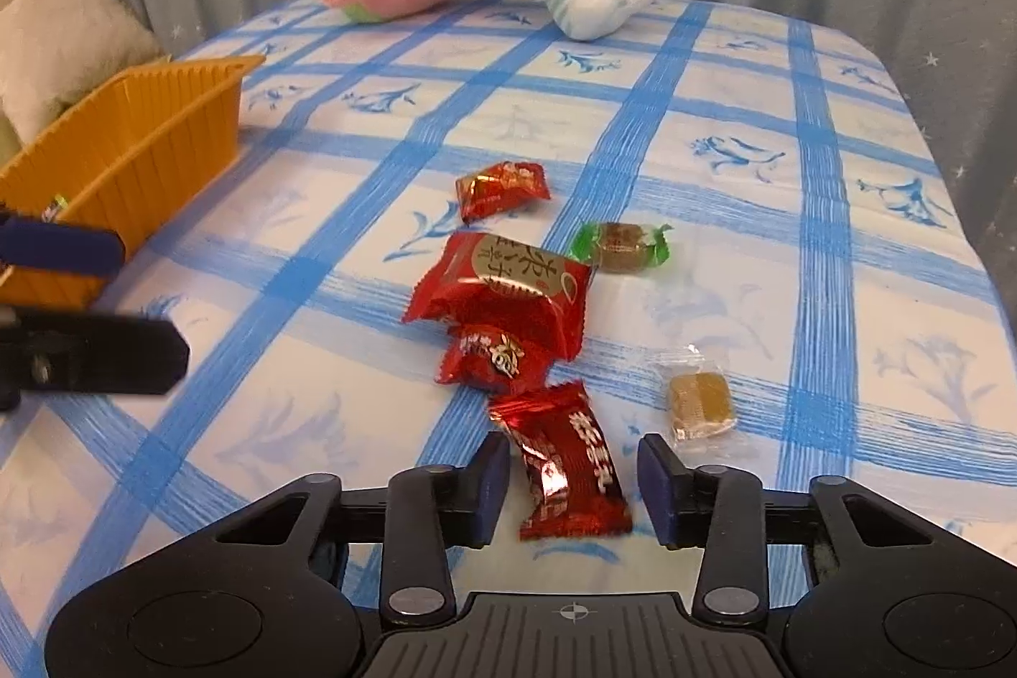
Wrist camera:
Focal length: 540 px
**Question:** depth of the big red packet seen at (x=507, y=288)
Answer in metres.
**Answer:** 0.187 m

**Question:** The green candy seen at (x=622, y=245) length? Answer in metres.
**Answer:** 0.043 m

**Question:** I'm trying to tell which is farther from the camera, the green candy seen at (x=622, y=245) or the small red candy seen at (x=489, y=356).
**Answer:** the green candy

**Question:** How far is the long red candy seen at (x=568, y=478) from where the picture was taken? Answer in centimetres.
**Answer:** 15.3 cm

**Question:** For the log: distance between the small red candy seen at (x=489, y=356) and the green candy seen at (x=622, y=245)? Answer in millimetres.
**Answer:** 80 mm

